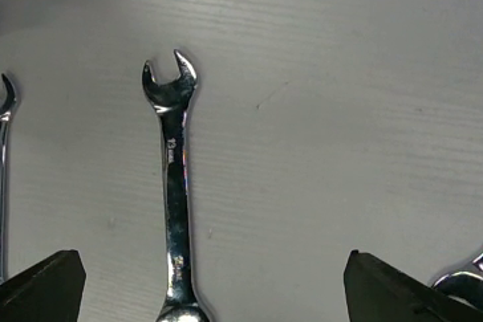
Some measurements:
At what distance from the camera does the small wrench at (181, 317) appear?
26.9cm
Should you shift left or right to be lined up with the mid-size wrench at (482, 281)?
right
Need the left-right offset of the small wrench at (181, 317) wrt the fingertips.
left by 1.5cm
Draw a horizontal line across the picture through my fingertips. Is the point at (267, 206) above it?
yes
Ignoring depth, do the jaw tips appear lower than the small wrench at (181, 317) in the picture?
no
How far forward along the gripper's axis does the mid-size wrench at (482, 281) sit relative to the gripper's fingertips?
4.2cm
